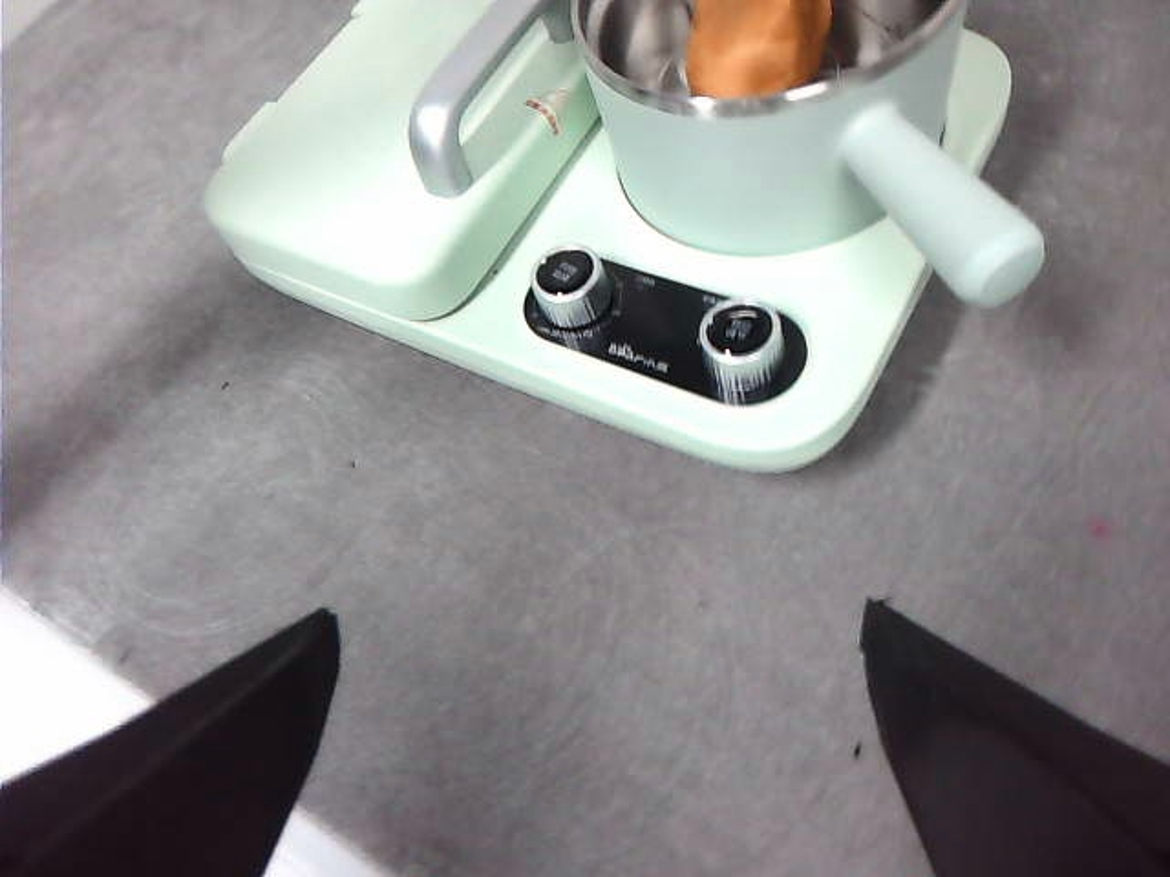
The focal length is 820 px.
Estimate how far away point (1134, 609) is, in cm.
31.4
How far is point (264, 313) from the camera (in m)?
0.496
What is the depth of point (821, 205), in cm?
33.7
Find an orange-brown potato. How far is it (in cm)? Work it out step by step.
Location: (754, 46)
Endpoints: (690, 49), (823, 49)
Size in the image = 823 - 690 = 133 px
Actual size ≈ 5.5 cm
Depth = focal length × actual size / size in the image = 820 × 5.5 / 133 = 33.9 cm
